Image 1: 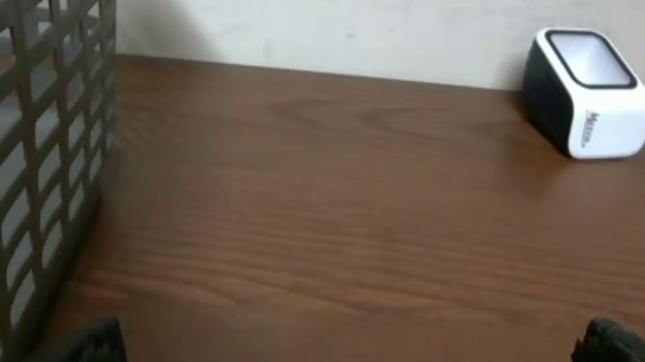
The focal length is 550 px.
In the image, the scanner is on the right.
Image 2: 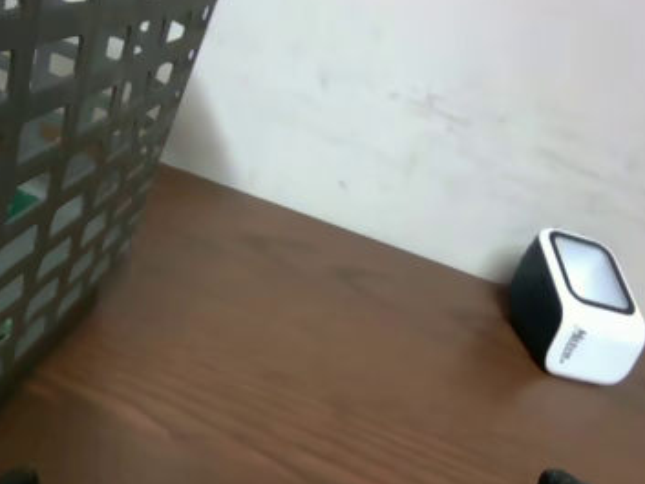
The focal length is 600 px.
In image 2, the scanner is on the right.
